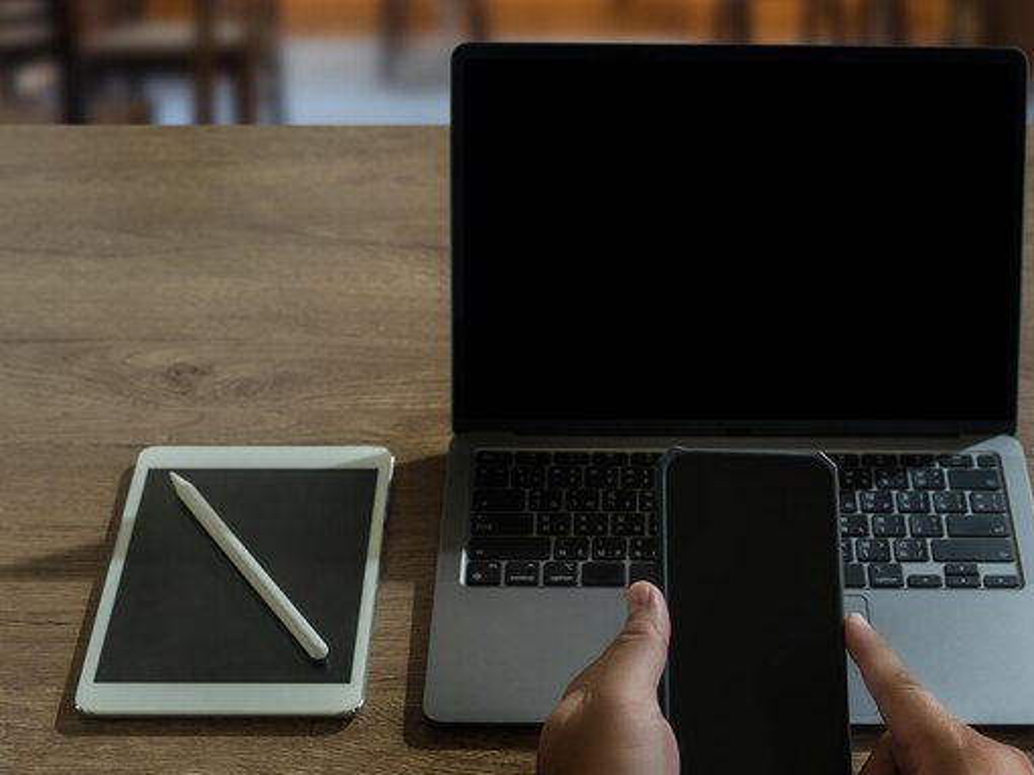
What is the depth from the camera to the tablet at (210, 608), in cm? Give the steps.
Edges: (102, 584), (378, 584)
Actual size across the view ≈ 15.5 cm
Apparent size = 378 - 102 = 276 px
Focal length ≈ 1640 px
Depth = focal length * actual size / apparent size = 1640 * 15.5 / 276 = 92.1 cm
